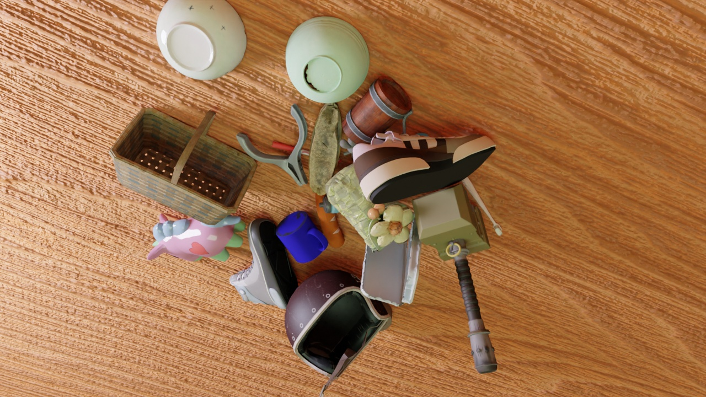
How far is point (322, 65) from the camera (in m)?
0.83
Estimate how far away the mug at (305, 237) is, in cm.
109.8
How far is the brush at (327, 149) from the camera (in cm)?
97.9
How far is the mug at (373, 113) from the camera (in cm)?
91.7
